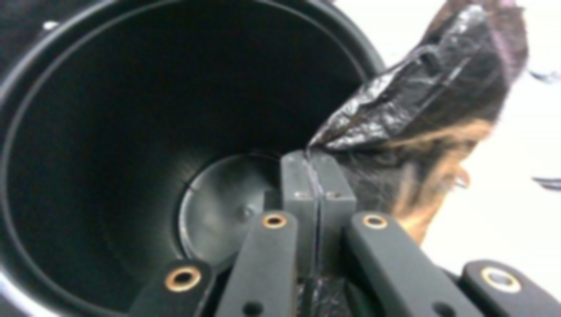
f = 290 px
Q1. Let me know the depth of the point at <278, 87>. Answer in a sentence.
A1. The camera is separated from the point at <278, 87> by 0.268 metres.

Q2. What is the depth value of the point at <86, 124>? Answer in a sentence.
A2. Relative to the camera, the point at <86, 124> sits at a depth of 0.226 metres.

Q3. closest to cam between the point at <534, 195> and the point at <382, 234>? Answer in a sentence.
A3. Of the point at <534, 195> and the point at <382, 234>, the shallower in depth is the point at <382, 234>.

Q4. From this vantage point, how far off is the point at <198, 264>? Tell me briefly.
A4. The scene depth at the point at <198, 264> is 0.061 metres.

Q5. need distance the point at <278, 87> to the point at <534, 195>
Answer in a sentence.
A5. The actual distance between the point at <278, 87> and the point at <534, 195> is close to 0.408 metres.

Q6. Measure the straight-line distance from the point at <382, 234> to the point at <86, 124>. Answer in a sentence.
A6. A string stretched from the point at <382, 234> to the point at <86, 124> would measure 0.240 metres.

